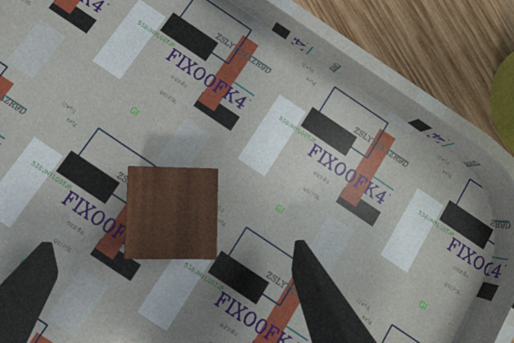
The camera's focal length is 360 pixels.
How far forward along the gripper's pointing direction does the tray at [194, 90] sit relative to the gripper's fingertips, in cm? about 4.8cm
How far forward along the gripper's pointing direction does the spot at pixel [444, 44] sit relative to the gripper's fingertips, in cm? about 7.1cm
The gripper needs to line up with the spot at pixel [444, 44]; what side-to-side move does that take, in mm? right by 122mm
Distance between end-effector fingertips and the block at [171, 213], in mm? about 21mm
